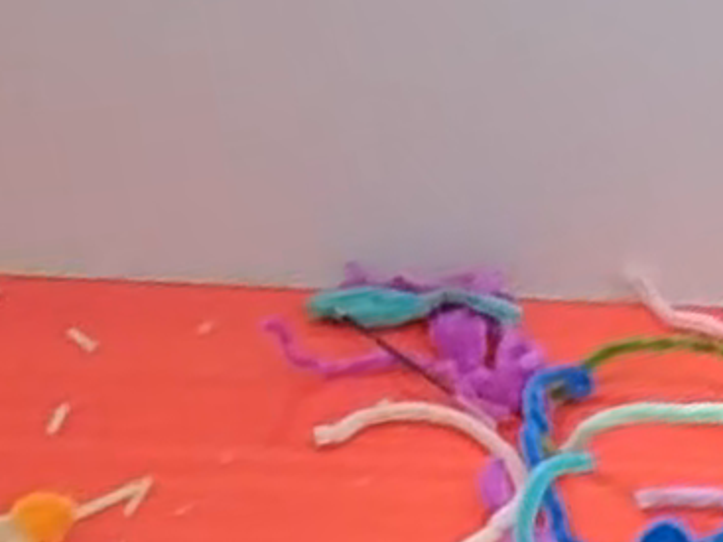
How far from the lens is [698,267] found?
711 millimetres

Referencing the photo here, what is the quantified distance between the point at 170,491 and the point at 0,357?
0.391 ft

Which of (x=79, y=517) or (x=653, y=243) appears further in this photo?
(x=653, y=243)

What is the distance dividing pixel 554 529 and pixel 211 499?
128mm

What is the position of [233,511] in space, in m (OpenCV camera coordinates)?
(-0.047, 0.089, 0.576)

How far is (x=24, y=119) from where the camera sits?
707mm

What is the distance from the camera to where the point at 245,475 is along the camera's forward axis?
0.591 metres

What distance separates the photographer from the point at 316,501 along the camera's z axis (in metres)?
0.580

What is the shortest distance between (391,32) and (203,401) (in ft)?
0.657

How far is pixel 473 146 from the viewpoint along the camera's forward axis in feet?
2.374

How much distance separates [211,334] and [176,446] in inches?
3.11

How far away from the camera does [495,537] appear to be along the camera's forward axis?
0.530m

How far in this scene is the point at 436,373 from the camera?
0.645 metres

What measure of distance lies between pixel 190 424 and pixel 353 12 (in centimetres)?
21.5

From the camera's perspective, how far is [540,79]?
2.347 feet

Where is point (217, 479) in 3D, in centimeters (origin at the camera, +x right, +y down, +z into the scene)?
(-5.4, 7.9, 58.9)

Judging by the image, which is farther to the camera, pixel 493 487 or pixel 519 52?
pixel 519 52

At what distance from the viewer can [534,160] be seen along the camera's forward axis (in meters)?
0.719

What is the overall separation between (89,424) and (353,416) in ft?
0.342

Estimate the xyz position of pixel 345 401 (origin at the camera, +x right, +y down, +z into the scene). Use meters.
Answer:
(-0.006, 0.053, 0.630)

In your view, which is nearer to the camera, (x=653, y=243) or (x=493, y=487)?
(x=493, y=487)
